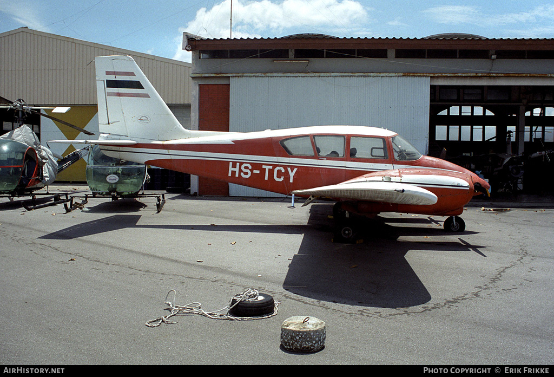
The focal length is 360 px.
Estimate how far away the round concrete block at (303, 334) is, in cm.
301.2
